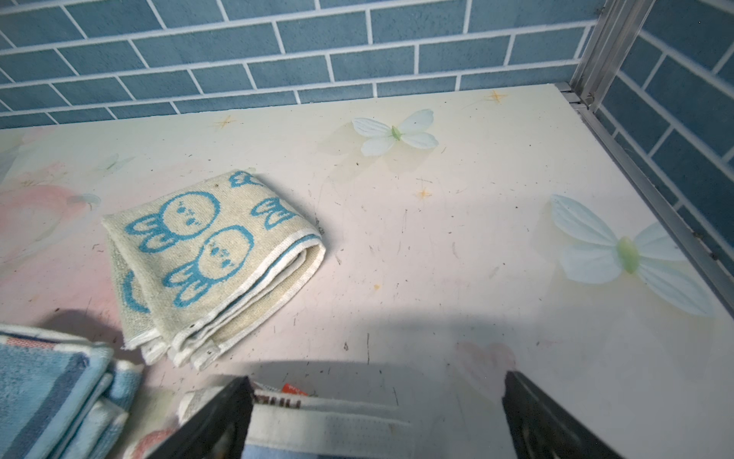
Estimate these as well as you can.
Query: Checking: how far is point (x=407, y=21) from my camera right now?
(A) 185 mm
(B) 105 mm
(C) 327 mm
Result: (C) 327 mm
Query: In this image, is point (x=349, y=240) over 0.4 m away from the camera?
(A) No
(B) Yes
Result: (A) No
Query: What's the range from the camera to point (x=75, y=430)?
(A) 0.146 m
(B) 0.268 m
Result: (A) 0.146 m
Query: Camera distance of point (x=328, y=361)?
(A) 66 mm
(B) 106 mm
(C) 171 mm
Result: (C) 171 mm
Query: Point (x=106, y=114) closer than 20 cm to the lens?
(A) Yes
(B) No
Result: (B) No
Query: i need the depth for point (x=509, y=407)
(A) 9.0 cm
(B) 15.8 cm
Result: (A) 9.0 cm
